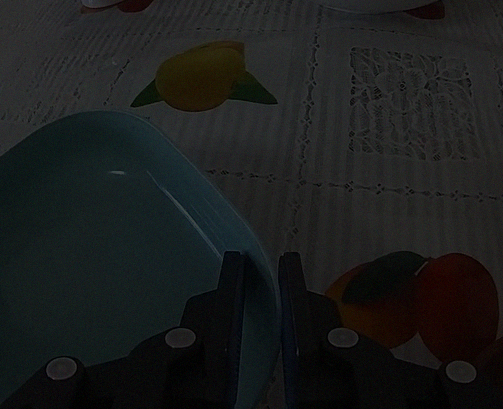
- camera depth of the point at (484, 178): 17.7 cm.
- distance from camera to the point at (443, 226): 16.9 cm.
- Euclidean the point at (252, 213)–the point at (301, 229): 2.5 cm.
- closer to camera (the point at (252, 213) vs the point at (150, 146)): The point at (150, 146).
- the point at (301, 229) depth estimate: 17.9 cm.
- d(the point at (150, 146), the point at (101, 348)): 8.3 cm.
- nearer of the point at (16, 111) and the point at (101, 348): The point at (101, 348).
